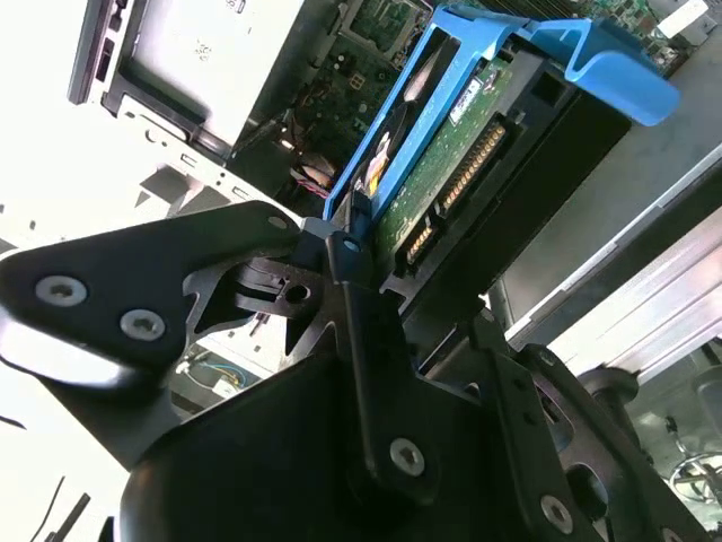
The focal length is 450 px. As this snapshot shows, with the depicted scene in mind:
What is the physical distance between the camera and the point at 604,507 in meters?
0.09

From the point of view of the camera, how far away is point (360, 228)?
0.15m

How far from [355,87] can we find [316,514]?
38.1 centimetres

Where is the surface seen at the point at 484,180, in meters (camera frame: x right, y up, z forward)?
(0.029, 0.021, 0.105)

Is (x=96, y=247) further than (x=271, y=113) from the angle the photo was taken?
No

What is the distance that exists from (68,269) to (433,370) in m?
0.09

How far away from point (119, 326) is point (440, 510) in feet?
0.18

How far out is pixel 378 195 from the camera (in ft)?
0.51

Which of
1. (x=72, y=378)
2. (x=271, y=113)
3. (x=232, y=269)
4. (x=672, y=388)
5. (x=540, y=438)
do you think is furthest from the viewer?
(x=672, y=388)

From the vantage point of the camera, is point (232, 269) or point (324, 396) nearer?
point (324, 396)

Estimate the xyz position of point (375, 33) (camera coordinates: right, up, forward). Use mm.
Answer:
(13, 194, 366)

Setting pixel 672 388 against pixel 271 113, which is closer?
pixel 271 113

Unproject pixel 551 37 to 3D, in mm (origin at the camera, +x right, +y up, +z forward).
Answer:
(43, 52, 100)

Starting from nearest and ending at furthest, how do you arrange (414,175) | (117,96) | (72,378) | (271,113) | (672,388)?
(72,378), (414,175), (117,96), (271,113), (672,388)

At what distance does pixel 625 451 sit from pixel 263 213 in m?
0.10

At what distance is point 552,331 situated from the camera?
1.029 ft

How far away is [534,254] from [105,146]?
1.493ft

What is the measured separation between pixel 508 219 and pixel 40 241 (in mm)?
630

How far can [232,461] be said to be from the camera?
0.199ft

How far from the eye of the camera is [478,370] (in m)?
0.11

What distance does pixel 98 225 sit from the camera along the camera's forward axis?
0.53 m

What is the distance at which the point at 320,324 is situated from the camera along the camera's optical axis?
0.10 meters

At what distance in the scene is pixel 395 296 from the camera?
0.12 metres
